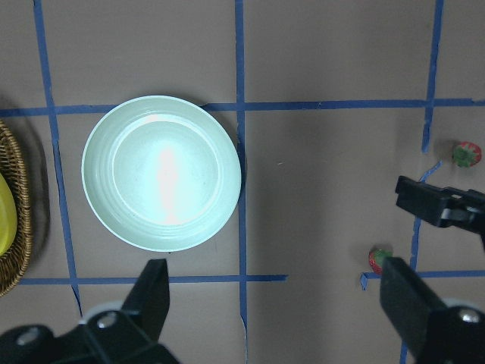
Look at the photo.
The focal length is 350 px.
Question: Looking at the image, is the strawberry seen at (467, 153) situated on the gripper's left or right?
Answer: Right

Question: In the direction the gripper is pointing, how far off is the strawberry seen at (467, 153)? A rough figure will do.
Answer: 290 millimetres

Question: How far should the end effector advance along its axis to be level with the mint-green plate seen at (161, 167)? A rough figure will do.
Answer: 299 millimetres

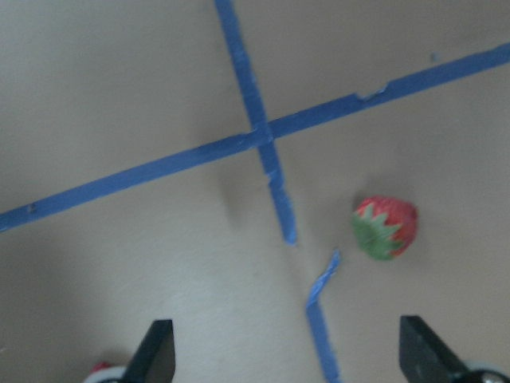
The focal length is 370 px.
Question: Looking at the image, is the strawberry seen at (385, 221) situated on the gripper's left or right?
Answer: Right

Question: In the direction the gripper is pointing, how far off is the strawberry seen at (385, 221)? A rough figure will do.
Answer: 20 millimetres

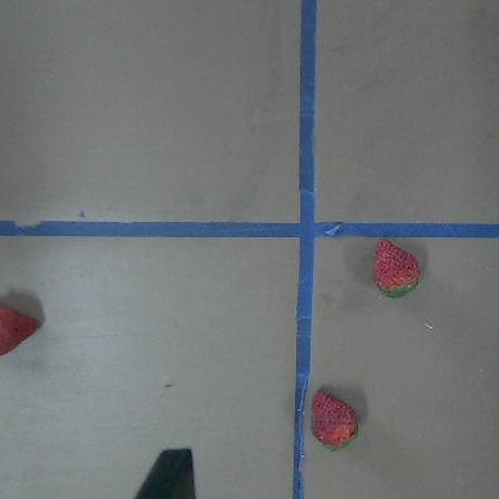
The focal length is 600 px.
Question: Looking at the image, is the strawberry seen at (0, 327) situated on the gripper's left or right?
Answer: Left

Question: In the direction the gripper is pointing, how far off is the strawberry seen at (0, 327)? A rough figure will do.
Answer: 206 millimetres

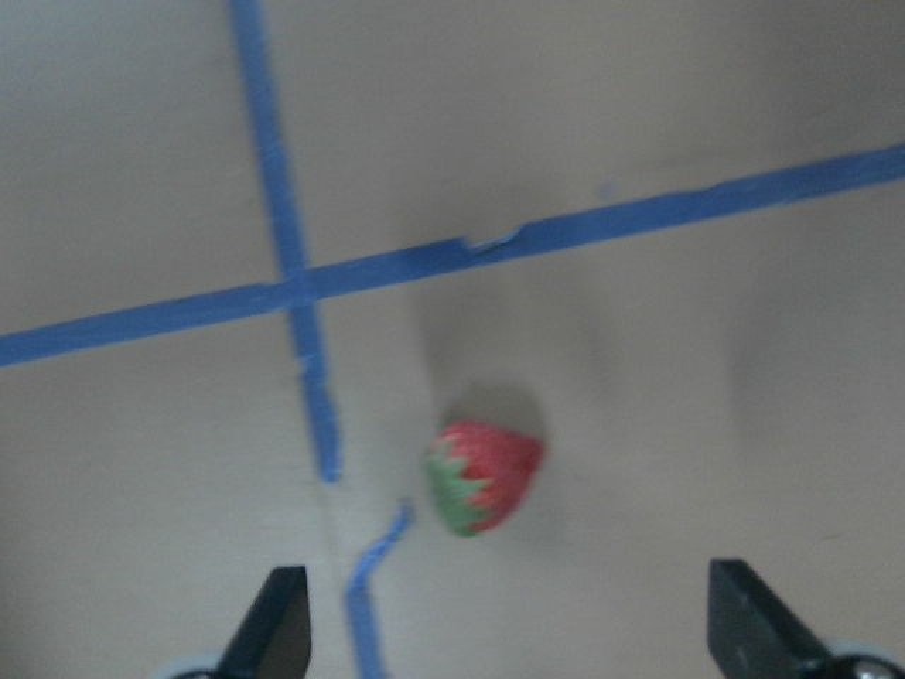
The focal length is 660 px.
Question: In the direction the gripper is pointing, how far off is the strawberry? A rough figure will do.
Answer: 22 millimetres

